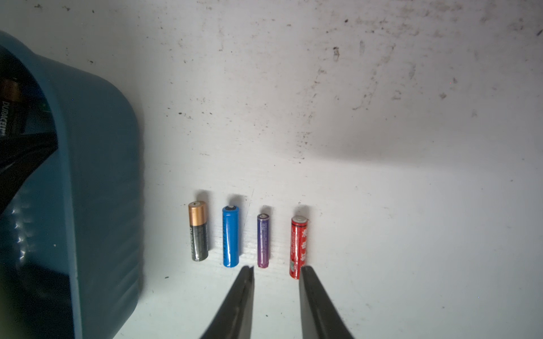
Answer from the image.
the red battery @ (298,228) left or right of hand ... right
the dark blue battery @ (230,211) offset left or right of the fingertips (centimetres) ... left: 3.4
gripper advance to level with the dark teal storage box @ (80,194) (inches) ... 1.0
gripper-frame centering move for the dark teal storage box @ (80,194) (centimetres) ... left: 10.8, then up: 2.8
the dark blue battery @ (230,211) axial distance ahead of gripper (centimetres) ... 6.2
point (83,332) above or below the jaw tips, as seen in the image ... below
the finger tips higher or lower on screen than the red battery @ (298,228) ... lower
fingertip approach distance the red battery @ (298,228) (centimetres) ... 5.2
